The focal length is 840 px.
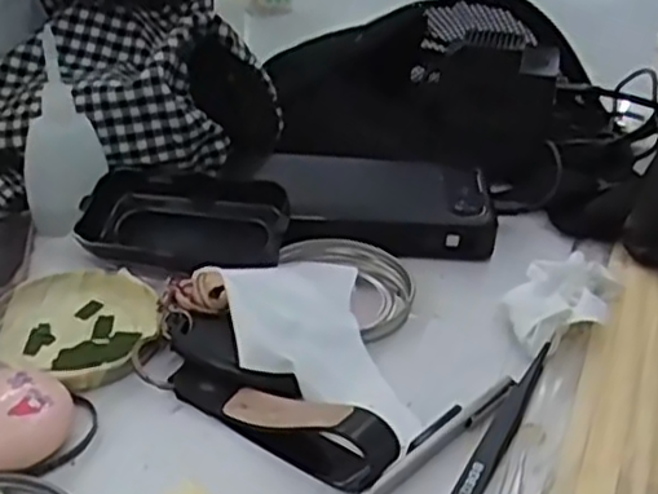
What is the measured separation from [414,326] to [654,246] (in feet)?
0.49

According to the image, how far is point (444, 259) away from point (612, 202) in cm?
11.6

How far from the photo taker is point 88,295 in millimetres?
419

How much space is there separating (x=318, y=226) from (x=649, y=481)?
0.21 meters

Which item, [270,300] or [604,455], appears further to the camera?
[270,300]

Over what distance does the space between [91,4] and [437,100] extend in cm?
23.2

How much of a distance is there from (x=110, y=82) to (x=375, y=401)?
0.764 feet

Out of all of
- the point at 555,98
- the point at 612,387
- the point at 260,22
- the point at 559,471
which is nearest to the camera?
the point at 559,471

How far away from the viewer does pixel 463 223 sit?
1.502 ft

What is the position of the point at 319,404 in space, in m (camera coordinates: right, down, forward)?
(-0.004, 0.064, 0.342)

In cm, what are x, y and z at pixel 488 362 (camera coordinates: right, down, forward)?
(7.4, 5.4, 39.1)

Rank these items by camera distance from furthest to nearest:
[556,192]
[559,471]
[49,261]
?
1. [556,192]
2. [49,261]
3. [559,471]

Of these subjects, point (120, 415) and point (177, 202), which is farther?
point (177, 202)

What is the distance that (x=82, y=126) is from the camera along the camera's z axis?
45.0 cm

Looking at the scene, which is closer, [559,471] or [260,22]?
[559,471]

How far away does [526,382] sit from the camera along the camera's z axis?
0.37m

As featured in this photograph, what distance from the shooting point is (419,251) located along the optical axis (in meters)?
0.47

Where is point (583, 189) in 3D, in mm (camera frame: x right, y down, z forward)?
(151, -34, 499)

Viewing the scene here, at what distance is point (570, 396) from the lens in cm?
37.5

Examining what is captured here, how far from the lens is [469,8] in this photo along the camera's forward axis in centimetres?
60.2

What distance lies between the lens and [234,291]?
0.38 m

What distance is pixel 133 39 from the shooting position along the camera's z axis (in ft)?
1.66

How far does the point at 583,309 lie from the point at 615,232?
10.8 centimetres
